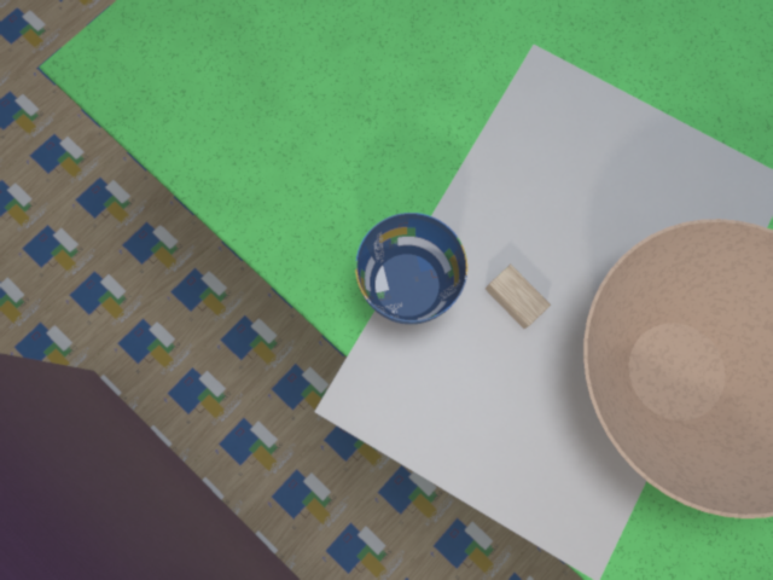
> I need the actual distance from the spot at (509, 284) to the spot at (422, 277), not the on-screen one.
8 cm
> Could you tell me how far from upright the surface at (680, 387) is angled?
90°
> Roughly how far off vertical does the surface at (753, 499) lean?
31°
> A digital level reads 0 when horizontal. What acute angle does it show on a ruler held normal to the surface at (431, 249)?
18°
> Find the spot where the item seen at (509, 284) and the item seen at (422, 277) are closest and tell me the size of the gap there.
4 cm
